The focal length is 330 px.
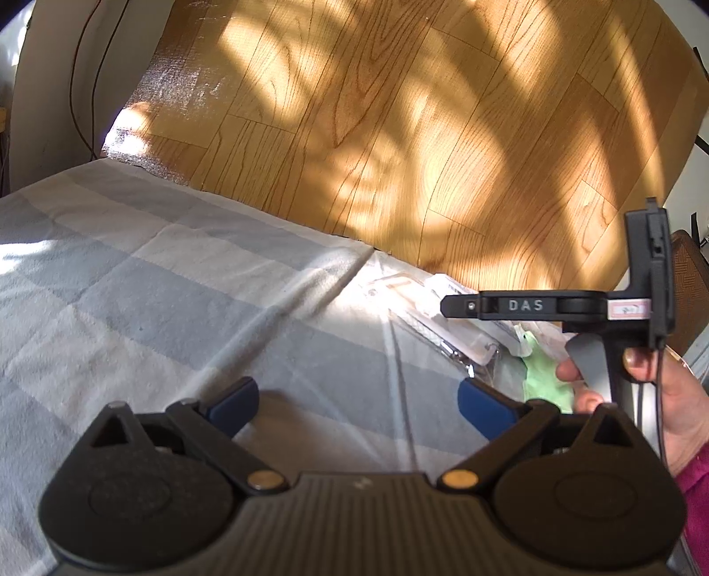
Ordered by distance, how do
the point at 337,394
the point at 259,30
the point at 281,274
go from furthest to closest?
1. the point at 259,30
2. the point at 281,274
3. the point at 337,394

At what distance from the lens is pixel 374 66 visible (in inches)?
11.83

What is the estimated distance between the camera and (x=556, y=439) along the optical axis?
8.0 centimetres

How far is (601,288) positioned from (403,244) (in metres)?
0.36

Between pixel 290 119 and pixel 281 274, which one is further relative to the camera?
pixel 290 119

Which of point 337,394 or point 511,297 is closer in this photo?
point 337,394

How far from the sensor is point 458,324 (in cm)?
26.1

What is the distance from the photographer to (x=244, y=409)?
12.4 centimetres

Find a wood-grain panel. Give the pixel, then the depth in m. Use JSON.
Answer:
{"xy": [399, 133], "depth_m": 0.346}

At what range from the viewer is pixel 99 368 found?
11.8cm

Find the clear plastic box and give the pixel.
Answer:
(443, 319)

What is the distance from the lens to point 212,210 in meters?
0.27

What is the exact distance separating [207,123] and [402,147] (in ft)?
0.76

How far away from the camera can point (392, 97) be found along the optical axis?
32.2 cm

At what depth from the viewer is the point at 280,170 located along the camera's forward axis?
33.4 centimetres

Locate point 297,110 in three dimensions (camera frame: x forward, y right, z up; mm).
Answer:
(326, -75, 221)

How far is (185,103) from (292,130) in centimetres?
14.0

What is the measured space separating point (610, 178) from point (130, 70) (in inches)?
26.52

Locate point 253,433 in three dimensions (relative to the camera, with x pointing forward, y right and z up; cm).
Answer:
(13.5, -4.9, -5.8)
